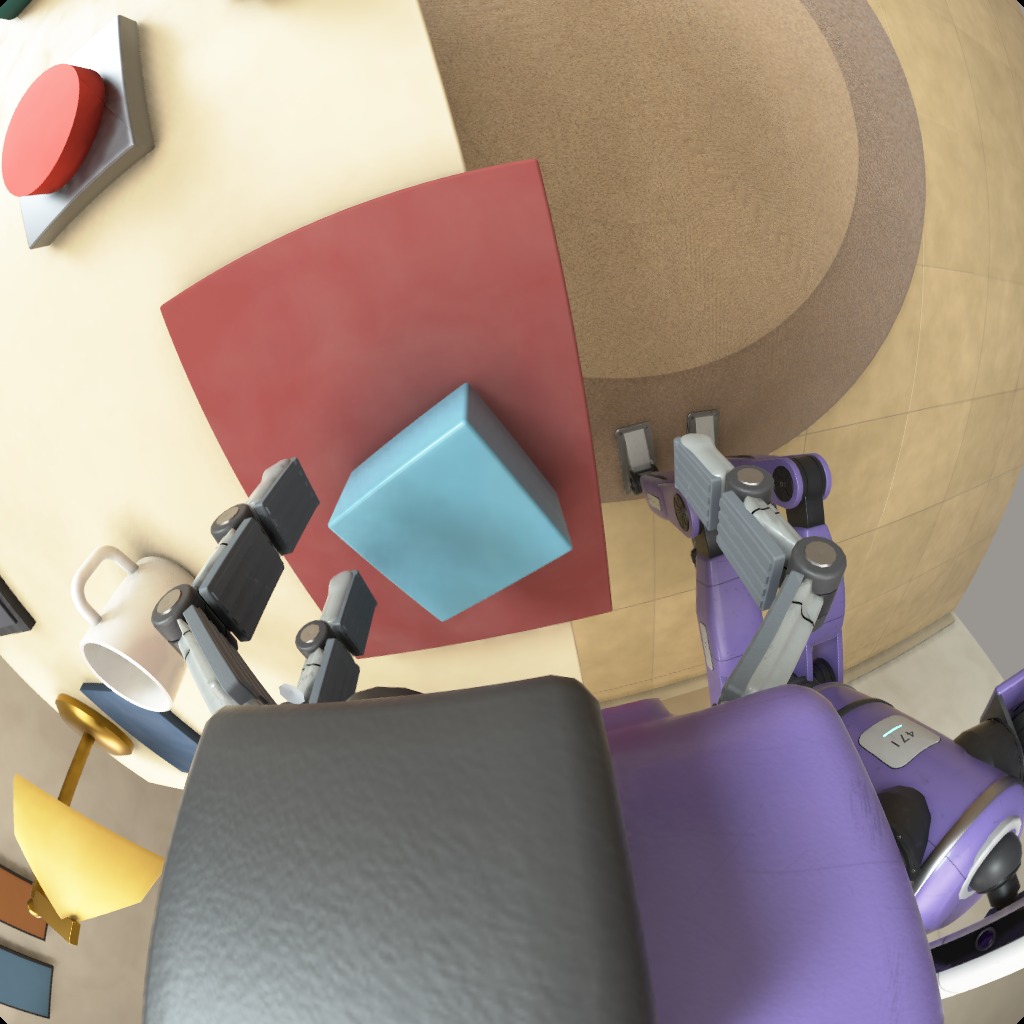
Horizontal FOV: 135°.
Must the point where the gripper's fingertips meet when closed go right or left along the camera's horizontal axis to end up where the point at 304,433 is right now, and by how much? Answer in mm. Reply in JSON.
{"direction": "left", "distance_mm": 104}

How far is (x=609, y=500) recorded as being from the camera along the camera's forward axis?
1204 millimetres

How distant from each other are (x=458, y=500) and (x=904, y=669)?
3.41 metres

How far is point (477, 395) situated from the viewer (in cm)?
19.8

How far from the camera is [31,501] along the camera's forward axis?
0.22m

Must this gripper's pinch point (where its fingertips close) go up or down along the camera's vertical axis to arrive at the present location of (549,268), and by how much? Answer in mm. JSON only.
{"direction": "up", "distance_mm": 103}

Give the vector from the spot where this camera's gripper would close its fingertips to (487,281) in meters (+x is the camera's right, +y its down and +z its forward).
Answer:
(-0.007, -0.097, 0.018)

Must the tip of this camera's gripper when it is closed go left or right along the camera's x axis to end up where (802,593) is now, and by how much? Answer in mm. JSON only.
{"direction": "right", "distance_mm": 68}

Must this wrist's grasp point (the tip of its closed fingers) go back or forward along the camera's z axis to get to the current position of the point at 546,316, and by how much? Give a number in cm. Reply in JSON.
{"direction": "forward", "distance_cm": 2.9}

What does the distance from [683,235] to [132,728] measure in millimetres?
1413

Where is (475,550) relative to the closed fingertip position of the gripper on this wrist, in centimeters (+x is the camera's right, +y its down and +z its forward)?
(-1.2, 2.2, 3.8)

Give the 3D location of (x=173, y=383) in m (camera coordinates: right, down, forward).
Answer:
(-0.203, -0.077, 0.196)

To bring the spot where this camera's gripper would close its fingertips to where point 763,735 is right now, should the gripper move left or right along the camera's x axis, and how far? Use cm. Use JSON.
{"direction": "right", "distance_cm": 3.0}

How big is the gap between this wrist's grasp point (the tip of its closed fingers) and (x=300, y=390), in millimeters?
121

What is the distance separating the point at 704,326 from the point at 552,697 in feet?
3.65

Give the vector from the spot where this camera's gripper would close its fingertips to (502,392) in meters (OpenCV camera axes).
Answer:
(0.000, -0.053, 0.049)

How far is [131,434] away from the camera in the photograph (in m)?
0.21

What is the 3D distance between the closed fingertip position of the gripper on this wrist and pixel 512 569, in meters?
0.06

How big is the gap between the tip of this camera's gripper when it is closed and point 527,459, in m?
0.07

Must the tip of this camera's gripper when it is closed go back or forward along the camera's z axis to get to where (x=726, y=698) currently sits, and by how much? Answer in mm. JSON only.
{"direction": "back", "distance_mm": 84}
